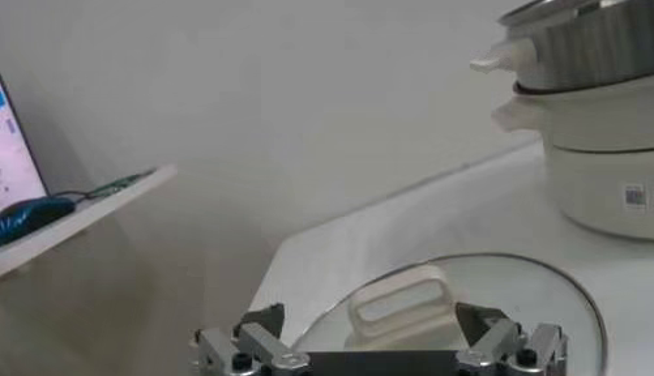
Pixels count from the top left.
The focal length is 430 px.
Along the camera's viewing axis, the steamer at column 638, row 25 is 29 centimetres out.
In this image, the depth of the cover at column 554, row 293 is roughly 34 centimetres.
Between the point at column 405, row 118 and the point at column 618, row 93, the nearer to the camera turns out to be the point at column 618, row 93.
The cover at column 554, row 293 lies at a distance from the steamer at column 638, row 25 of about 21 centimetres.
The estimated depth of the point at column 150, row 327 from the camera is 92 centimetres.
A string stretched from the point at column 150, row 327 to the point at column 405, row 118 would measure 69 centimetres.
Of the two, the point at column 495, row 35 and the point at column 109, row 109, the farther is the point at column 109, row 109.
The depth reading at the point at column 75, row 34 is 77 centimetres.
